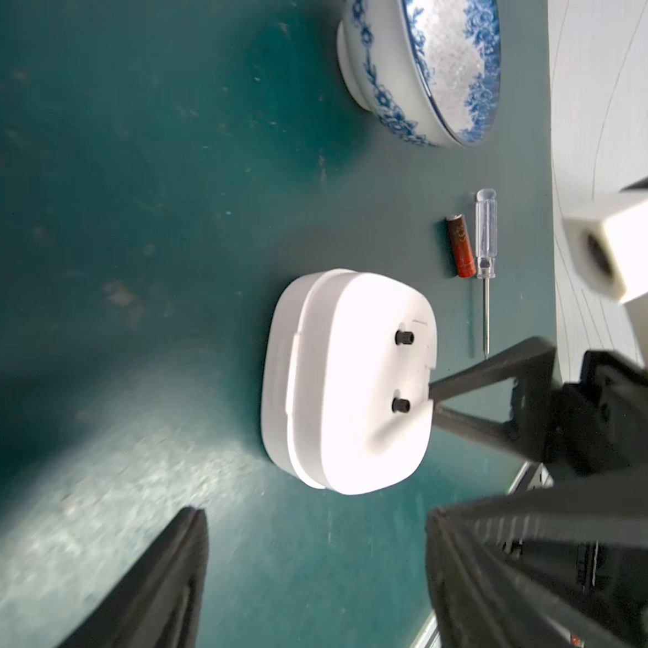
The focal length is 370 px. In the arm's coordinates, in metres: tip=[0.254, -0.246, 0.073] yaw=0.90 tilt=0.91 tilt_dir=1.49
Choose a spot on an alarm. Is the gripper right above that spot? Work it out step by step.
Alarm: at (343, 378)
Going straight down, the gripper lands at: (193, 464)
Gap right in the picture ≈ 0.045 m
Gap up in the picture ≈ 0.029 m
Picture right, in the arm's axes = (cos(yaw), sin(yaw)) = (cos(0.90), sin(0.90)) = (0.622, 0.783)
Picture up, in the arm's axes = (-sin(yaw), cos(yaw)) = (-0.783, 0.622)
Move = gap right × picture right + gap up × picture up = 0.045 × (0.622, 0.783) + 0.029 × (-0.783, 0.622) = (0.005, 0.053) m
Goal = tip + move = (0.254, -0.246) + (0.005, 0.053) = (0.259, -0.193) m
Distance to move = √(0.005² + 0.053²) = 0.053 m
Lined up (within 0.02 m)? 0.053 ≥ 0.02, so no
